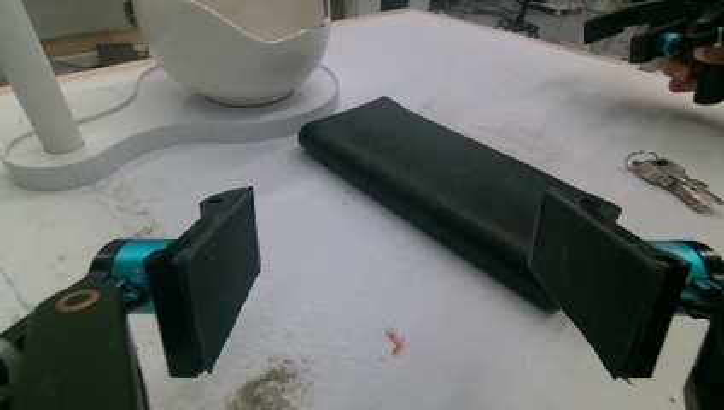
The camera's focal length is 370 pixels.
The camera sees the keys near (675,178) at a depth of 27.3 cm.
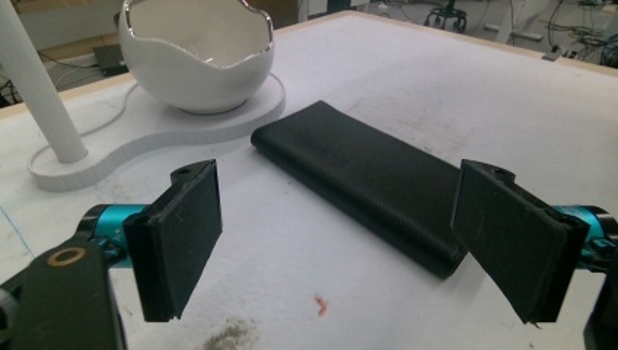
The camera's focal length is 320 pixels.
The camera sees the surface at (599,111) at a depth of 38.6 cm.
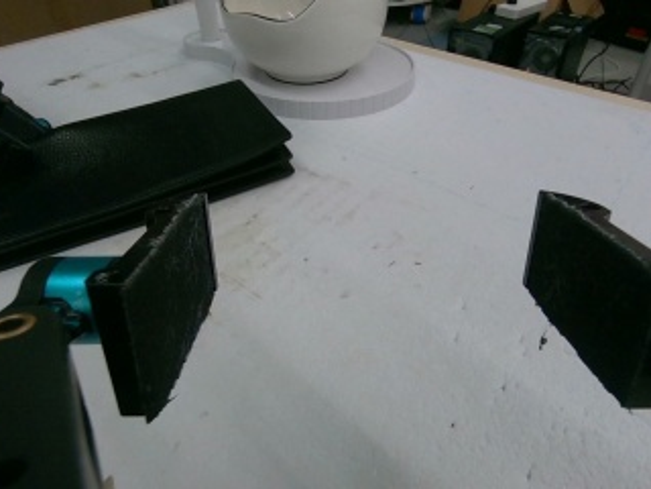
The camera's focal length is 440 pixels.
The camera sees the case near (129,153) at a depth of 28.2 cm.
